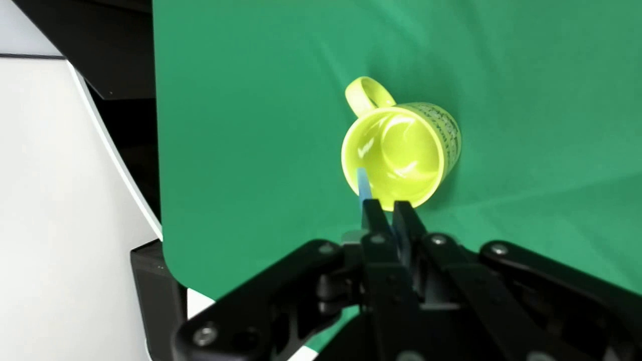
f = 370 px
Prompt: closer to camera: the surface at (77, 125) or the surface at (283, 170)?
Response: surface at (283, 170)

Prompt: closer to camera: the surface at (439, 103) or the surface at (328, 299)?
Response: surface at (328, 299)

Prompt: closer to camera: the surface at (519, 216) or the surface at (169, 164)?
Response: surface at (519, 216)

